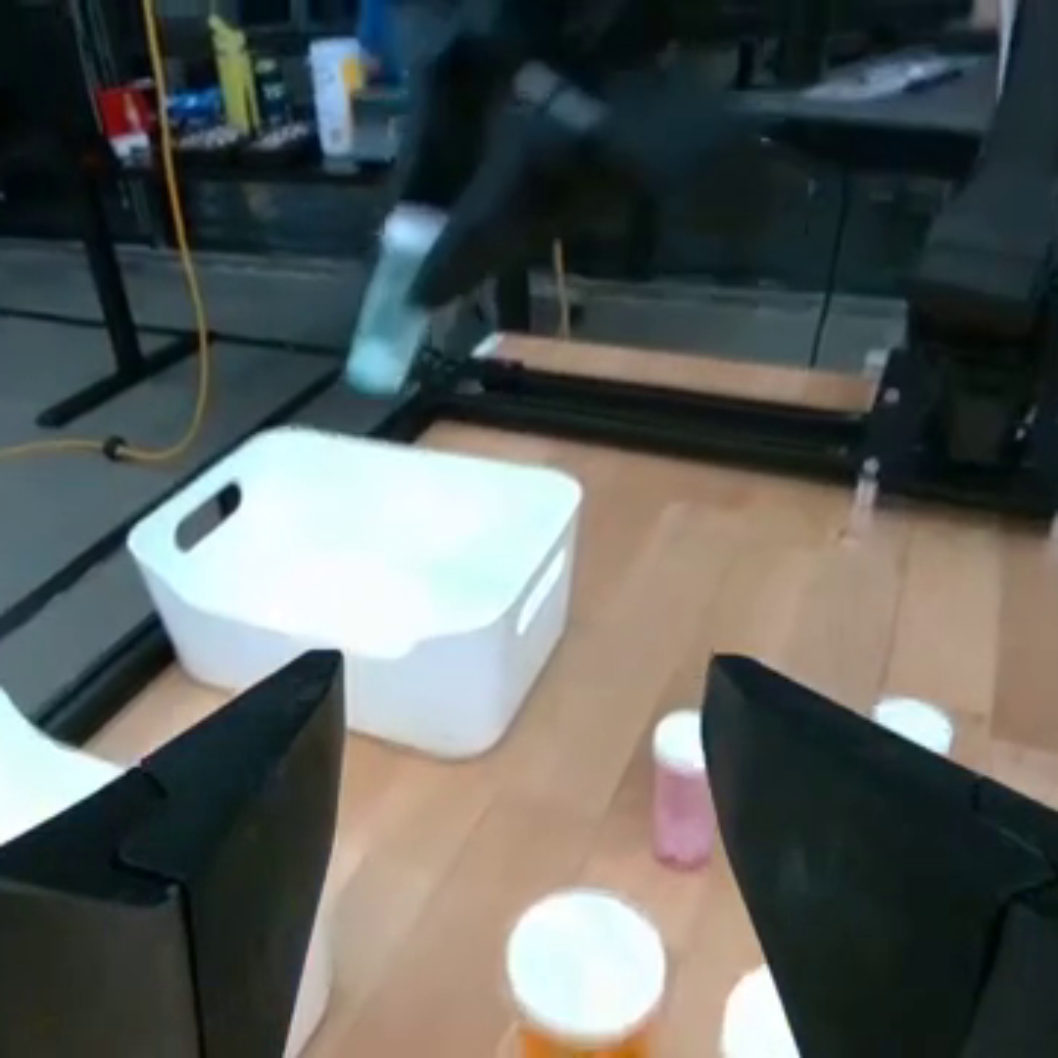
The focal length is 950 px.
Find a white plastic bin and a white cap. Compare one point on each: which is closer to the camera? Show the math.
White plastic bin: pixel (389, 553), depth ≈ 54.9 cm
White cap: pixel (586, 956), depth ≈ 27.7 cm
Compare the depths: 27.7 < 54.9
Closer to the camera: white cap
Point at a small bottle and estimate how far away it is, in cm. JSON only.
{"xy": [683, 797], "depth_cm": 35.5}
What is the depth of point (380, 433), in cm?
69.9
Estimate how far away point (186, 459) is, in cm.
268.0
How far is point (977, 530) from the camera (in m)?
0.559
